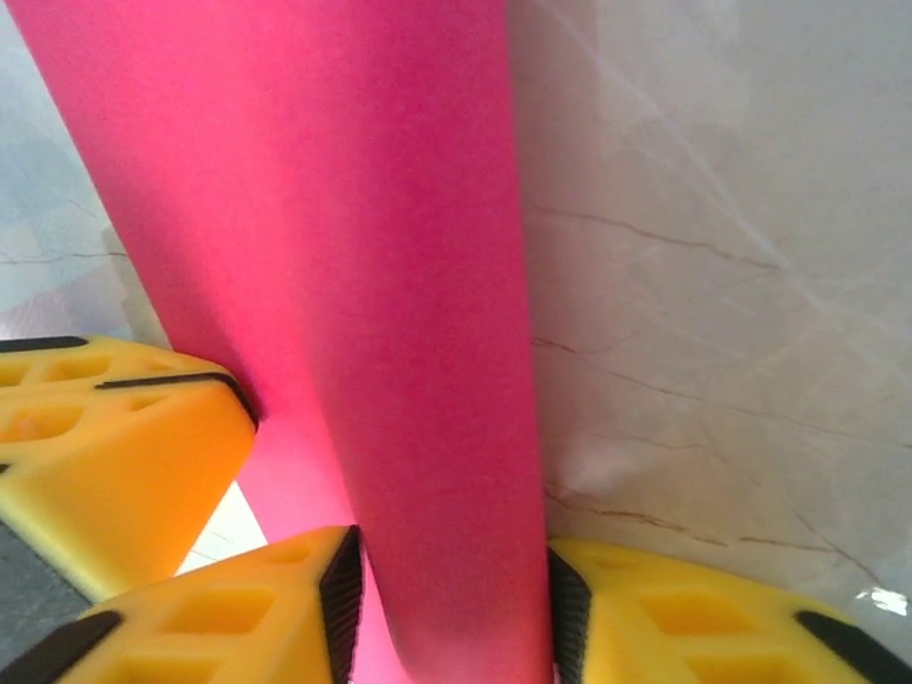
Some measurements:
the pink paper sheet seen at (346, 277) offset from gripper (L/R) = left by 0.013m
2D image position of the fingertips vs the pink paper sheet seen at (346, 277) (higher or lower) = lower
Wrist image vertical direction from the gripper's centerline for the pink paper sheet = up
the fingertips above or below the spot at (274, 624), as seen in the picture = above
